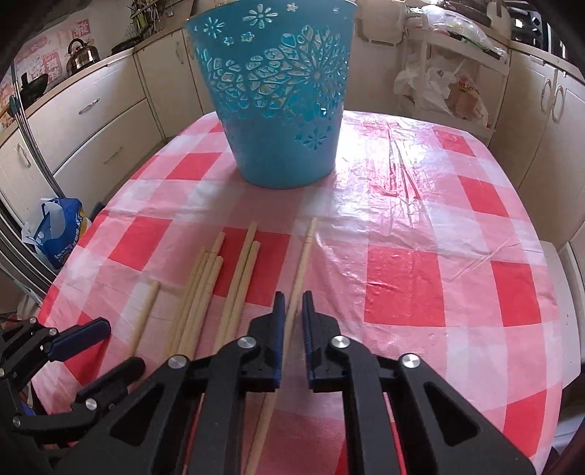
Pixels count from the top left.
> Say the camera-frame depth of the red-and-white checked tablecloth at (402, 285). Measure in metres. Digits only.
0.130
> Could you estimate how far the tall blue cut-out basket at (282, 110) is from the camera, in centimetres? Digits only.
13.2
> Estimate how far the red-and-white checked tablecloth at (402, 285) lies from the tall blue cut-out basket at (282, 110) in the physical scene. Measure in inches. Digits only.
5.5
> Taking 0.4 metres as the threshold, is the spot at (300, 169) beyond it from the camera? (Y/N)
N
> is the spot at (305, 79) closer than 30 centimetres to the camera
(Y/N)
Y
